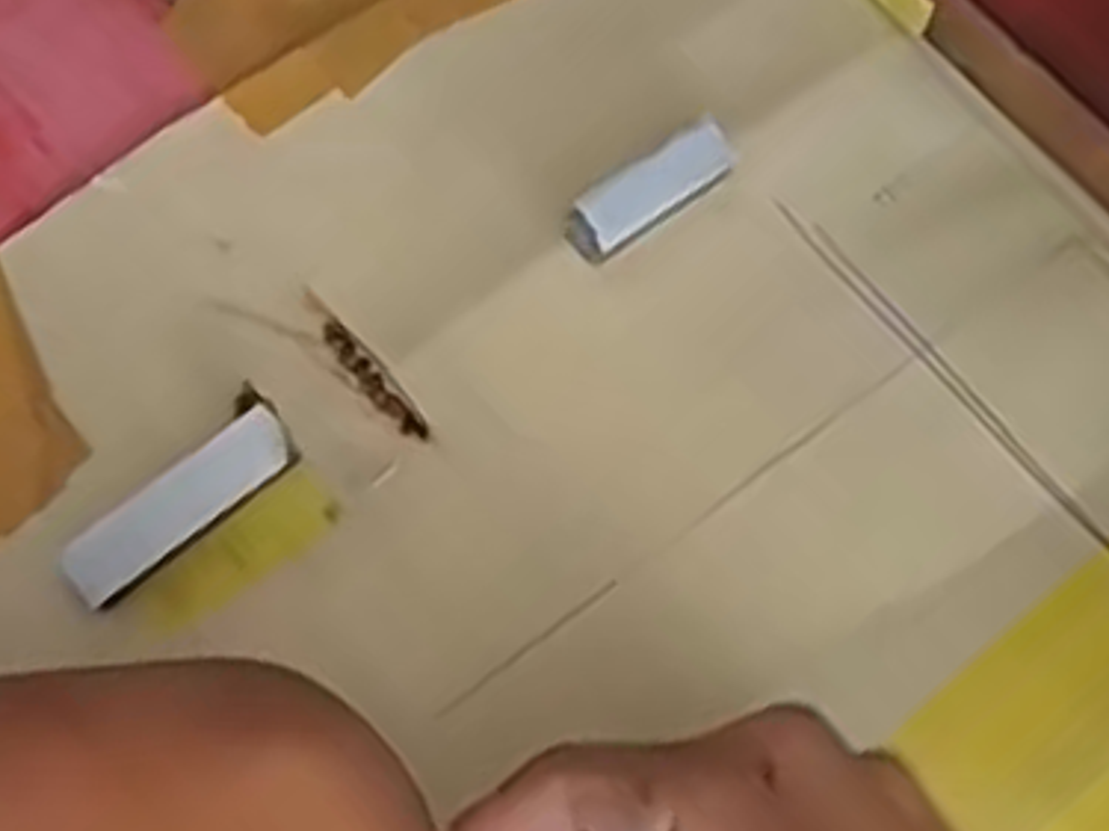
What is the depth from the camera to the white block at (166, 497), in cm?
29.9
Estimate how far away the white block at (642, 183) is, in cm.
32.8
